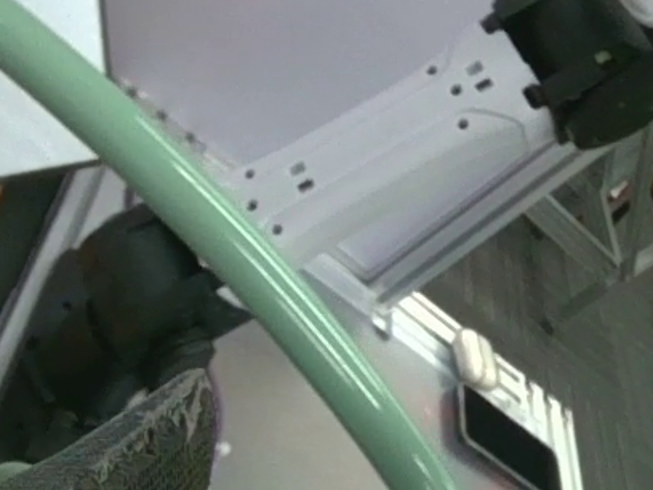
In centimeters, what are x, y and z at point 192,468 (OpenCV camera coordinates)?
(-1.7, 3.0, 14.3)

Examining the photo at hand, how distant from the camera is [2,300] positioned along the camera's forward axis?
0.658 m

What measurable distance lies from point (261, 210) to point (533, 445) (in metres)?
0.554

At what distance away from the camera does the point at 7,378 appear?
2.022ft

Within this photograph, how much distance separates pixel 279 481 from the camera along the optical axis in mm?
732

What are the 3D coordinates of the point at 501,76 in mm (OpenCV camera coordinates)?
(89, -84, 514)

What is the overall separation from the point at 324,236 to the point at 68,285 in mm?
209

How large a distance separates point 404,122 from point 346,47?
333 millimetres

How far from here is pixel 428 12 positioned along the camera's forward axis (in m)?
0.817

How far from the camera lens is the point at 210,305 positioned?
0.544m

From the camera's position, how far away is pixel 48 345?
2.018 feet

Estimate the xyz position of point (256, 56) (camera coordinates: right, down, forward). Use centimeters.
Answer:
(-5.3, -15.2, 85.7)

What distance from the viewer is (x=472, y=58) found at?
0.521 meters

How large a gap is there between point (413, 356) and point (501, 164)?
426 millimetres

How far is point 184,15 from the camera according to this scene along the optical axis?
2.752ft

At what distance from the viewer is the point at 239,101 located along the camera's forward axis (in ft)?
2.907

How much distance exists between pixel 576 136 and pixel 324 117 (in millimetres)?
391
